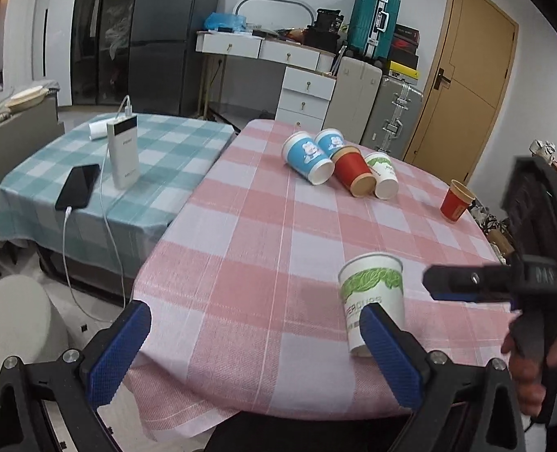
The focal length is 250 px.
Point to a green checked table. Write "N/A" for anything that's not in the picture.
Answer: <156, 195>
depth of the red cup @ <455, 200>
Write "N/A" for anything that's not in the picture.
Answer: Looks like 19.2 inches.
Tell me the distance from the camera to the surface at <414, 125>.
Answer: The surface at <414, 125> sits about 63.1 inches away.
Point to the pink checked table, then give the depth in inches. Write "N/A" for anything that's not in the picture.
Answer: <261, 268>, 11.2 inches
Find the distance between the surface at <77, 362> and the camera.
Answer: I'd say 2.0 inches.
